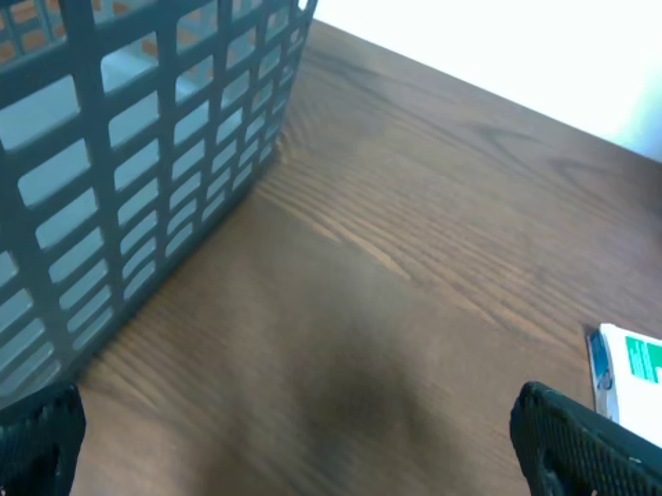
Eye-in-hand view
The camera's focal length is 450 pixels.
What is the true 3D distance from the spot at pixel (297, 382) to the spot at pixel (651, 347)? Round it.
It's about 25 cm.
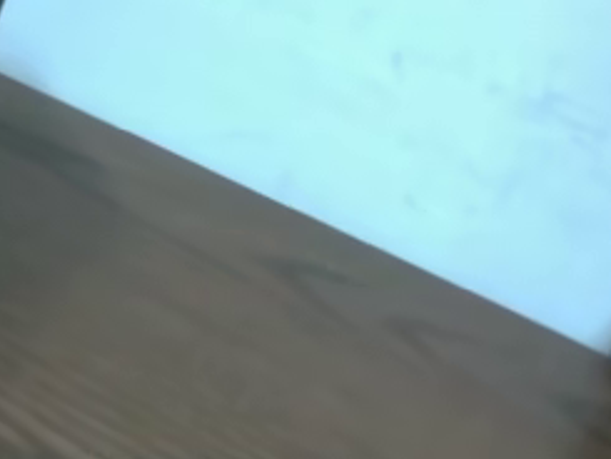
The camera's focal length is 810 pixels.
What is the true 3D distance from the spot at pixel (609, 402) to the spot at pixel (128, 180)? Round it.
It's about 35 cm.
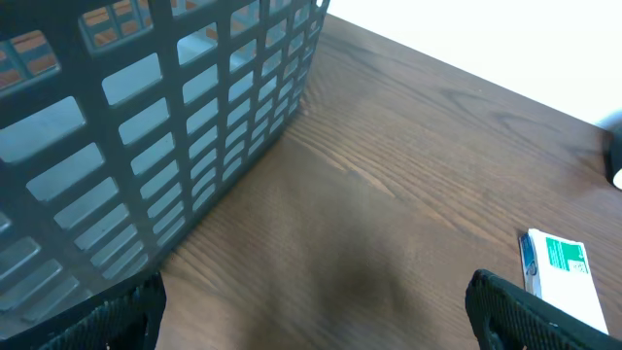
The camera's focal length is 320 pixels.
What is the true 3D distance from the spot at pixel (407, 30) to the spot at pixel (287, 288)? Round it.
It's about 50 cm.
